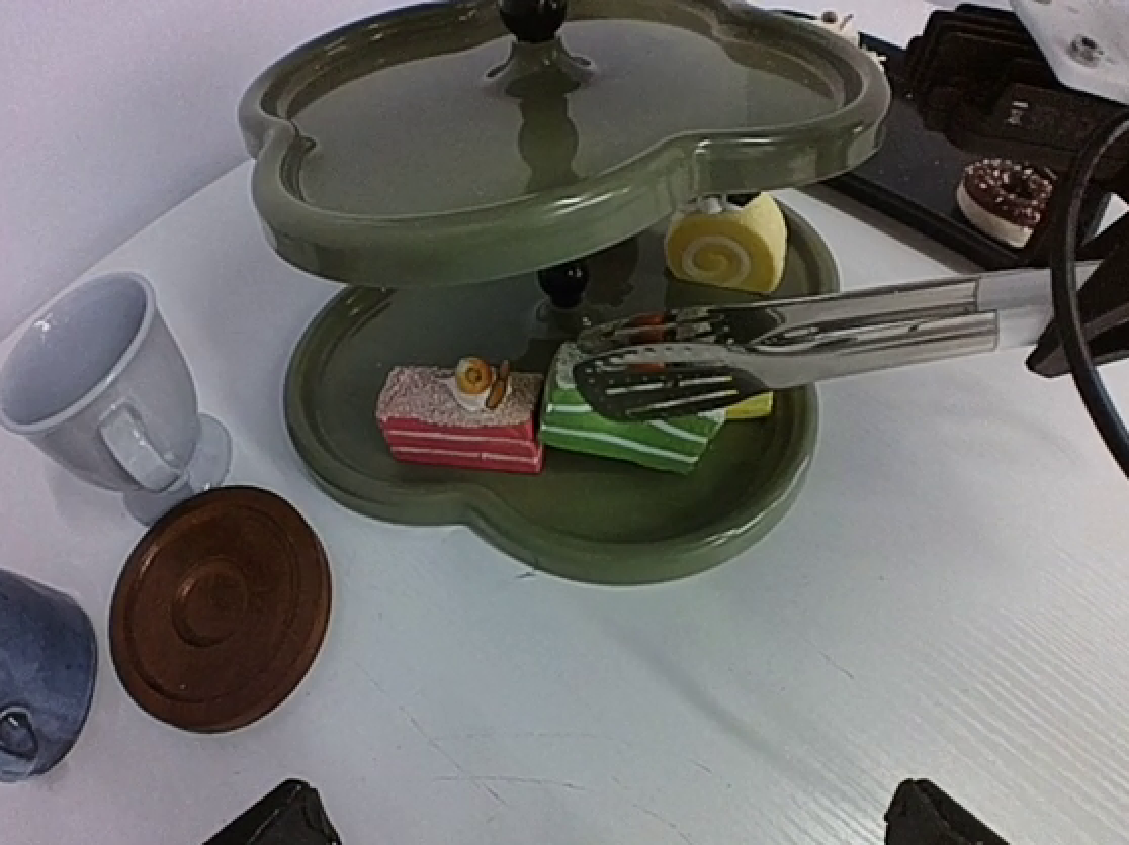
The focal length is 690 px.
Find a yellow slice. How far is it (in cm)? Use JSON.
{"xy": [733, 251], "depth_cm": 32.5}
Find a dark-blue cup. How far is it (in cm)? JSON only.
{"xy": [39, 641], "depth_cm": 21.2}
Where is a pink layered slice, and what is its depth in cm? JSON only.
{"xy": [425, 425], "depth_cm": 26.3}
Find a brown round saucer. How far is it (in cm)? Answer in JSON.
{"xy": [219, 611], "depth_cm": 25.0}
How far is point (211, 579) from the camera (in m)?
0.258
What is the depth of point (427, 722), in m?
0.232
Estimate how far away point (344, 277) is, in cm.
16.2
